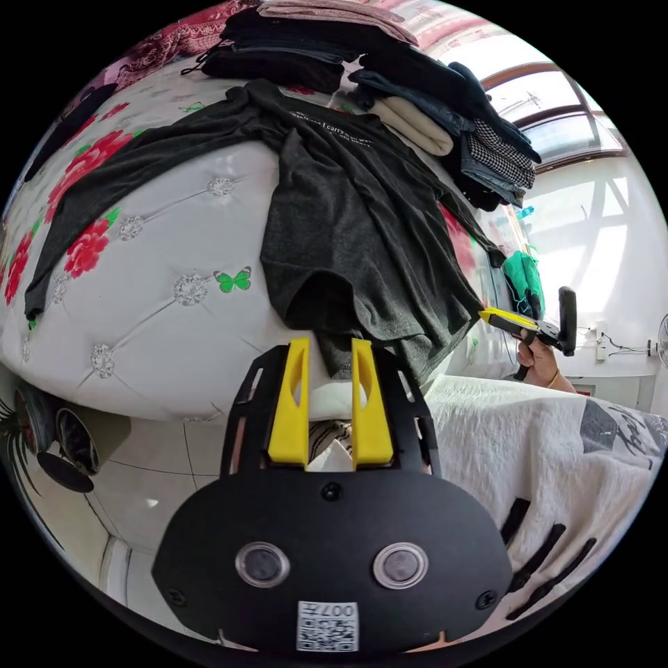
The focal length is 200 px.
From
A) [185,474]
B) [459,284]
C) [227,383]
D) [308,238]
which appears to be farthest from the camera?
[185,474]

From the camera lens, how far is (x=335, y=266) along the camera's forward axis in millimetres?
233

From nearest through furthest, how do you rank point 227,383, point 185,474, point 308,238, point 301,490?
point 301,490 < point 227,383 < point 308,238 < point 185,474

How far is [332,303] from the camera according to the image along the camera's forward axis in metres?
0.210

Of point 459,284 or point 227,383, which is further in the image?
point 459,284

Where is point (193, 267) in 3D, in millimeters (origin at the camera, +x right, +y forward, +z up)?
(-147, 163, 74)

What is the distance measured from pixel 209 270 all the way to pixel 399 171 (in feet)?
1.420

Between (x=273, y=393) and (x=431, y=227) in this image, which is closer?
(x=273, y=393)

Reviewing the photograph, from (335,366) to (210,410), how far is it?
14.3cm

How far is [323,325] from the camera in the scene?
0.209 m

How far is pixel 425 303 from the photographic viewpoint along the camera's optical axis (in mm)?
297

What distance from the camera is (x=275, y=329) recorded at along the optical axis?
7.74 inches

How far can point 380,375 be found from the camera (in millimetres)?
93

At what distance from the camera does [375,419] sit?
0.073m

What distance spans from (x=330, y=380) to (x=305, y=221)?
196 mm

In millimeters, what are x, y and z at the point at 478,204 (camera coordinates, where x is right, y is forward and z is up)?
(552, 528, 523)

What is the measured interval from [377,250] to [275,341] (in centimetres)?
19.5

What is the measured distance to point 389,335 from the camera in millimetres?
256

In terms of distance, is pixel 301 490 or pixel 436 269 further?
pixel 436 269

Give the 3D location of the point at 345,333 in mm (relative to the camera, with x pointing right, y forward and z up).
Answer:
(10, 214, 7)

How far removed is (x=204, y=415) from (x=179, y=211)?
0.231 meters

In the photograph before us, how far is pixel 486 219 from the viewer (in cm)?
61.3

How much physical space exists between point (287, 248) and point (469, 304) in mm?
341
